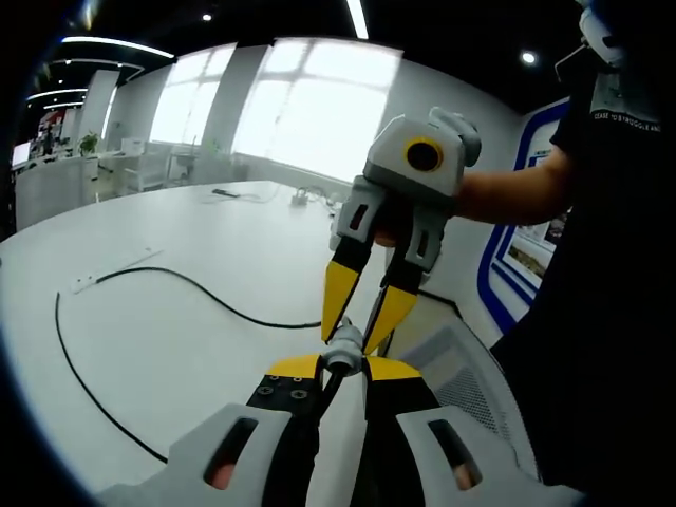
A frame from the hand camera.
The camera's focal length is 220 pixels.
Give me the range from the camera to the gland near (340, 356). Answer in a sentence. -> It's 10.8 cm away.
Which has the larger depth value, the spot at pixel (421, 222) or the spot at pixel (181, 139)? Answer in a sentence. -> The more distant is the spot at pixel (181, 139).
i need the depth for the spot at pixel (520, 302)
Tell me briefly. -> About 129.0 cm.
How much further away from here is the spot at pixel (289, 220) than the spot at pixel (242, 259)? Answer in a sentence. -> The spot at pixel (289, 220) sits 46.3 cm further back.
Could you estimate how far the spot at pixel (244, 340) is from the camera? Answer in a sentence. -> The camera is 33.0 cm from the spot at pixel (244, 340).
